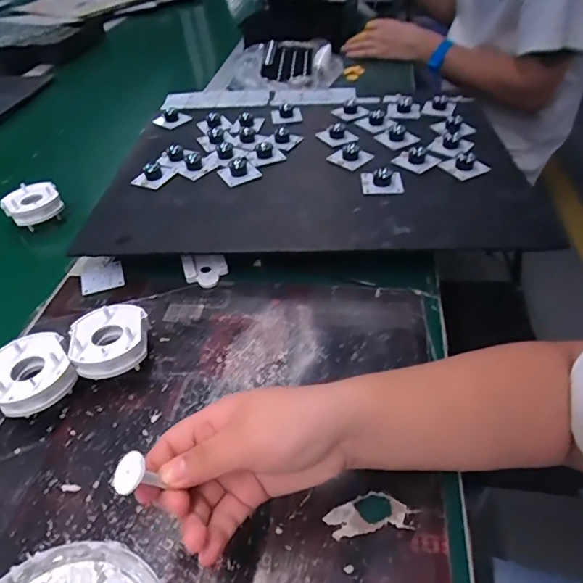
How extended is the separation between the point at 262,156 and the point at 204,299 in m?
0.223

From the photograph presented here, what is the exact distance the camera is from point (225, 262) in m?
0.485

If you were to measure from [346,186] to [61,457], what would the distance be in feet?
1.277

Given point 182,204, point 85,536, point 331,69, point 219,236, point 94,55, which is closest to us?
point 85,536

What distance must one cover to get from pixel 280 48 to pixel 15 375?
864 millimetres

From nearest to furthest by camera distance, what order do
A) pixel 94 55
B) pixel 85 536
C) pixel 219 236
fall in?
pixel 85 536 → pixel 219 236 → pixel 94 55

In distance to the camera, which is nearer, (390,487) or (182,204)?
(390,487)

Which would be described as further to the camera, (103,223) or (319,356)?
(103,223)

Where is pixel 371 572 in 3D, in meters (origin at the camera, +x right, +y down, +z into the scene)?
(0.049, 0.170, 0.281)

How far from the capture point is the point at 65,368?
1.200 feet

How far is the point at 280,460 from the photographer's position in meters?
0.250

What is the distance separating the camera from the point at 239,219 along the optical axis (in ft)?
1.624

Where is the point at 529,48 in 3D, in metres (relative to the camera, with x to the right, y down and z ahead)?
(0.485, -0.494, 0.945)

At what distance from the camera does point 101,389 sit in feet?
1.275

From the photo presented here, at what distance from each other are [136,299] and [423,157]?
0.373 m

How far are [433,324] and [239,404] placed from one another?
0.223m

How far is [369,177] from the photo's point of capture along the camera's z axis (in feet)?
1.744

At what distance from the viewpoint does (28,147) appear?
2.457 ft

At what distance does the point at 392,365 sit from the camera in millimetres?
389

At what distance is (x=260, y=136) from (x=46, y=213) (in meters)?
0.285

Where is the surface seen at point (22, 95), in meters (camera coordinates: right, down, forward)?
(-0.533, -0.389, 0.920)

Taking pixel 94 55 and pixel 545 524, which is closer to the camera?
pixel 545 524

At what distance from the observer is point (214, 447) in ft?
0.823
